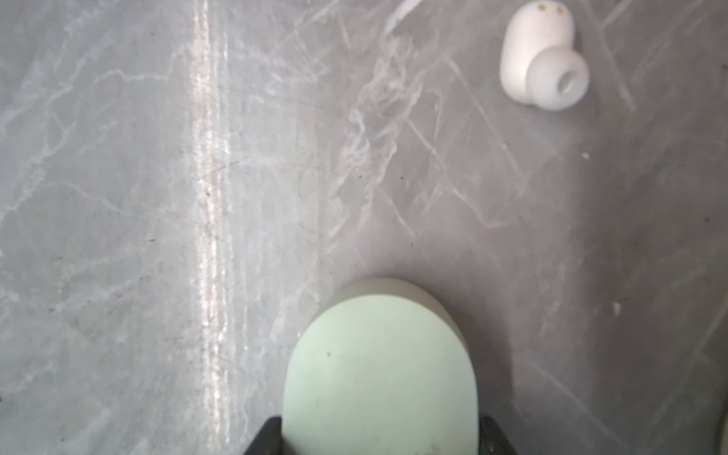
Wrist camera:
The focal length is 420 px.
Taking depth into account, the point at (688, 218) and the point at (62, 13) are 170 mm apart.
The camera sees the point at (41, 199) at a depth of 118 mm.
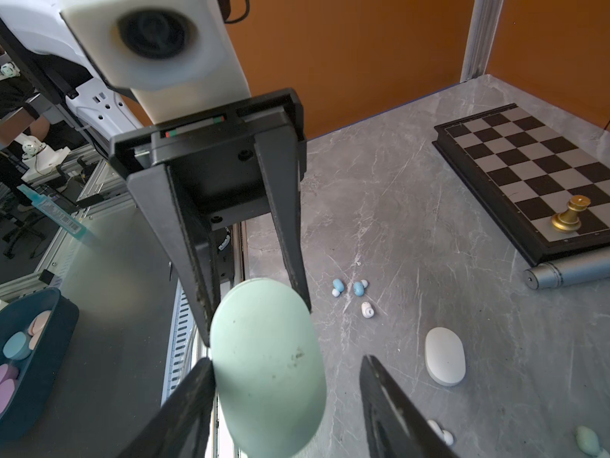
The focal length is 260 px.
Taking depth into account, the point at (271, 204) and the point at (227, 179) are 41 mm apart.
The camera sees the point at (253, 289) at a depth of 102 mm.
